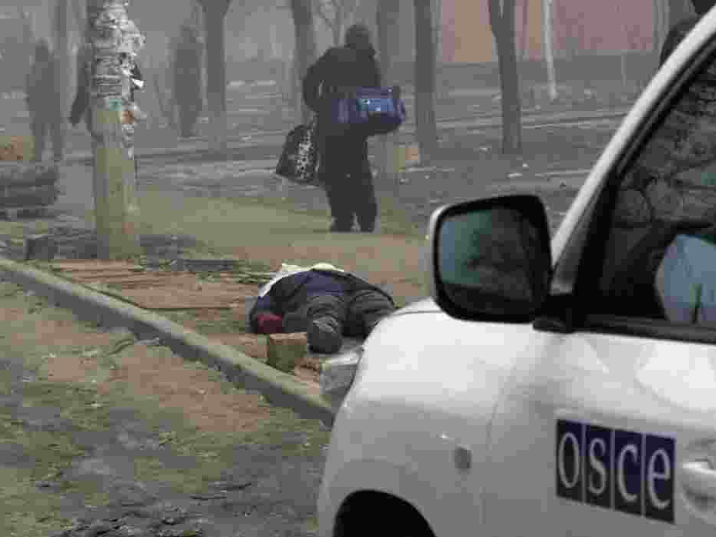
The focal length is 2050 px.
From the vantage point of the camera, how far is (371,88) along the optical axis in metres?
19.4

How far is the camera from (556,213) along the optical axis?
838 inches

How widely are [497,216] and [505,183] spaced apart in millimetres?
24038

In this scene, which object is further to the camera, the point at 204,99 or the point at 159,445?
the point at 204,99

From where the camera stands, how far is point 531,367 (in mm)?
3182

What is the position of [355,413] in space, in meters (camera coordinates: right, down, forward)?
(0.00, 0.27, 3.85)

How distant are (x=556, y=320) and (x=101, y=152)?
13946 mm

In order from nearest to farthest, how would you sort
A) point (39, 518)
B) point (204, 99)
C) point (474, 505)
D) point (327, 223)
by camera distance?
point (474, 505) → point (39, 518) → point (327, 223) → point (204, 99)

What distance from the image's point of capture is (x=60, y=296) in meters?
14.6

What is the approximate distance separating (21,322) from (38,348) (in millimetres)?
1420

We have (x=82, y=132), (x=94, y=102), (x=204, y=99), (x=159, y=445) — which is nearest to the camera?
(x=159, y=445)

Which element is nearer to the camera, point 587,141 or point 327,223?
point 327,223

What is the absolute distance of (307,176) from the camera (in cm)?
1962

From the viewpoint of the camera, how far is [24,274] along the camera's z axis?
15.7 metres

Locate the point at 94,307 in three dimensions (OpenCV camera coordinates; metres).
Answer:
(-1.75, 0.26, 13.65)

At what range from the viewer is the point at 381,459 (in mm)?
3701

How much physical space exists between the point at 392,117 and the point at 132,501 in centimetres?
1172

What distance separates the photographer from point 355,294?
11.6 meters

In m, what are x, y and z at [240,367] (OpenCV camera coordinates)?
(-0.60, 0.51, 10.52)

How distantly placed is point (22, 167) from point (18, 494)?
15.3m

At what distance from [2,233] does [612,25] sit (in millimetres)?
45316

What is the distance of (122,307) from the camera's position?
43.6ft

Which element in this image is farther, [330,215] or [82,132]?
[82,132]
